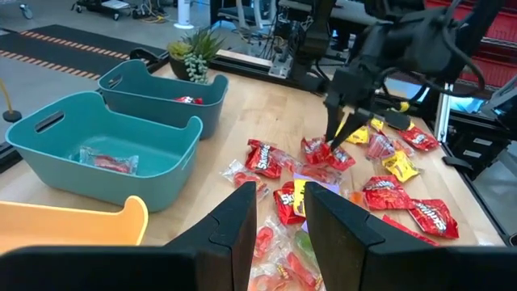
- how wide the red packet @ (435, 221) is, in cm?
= 6.2
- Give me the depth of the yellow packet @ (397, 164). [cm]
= 49.1
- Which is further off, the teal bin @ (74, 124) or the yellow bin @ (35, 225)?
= teal bin
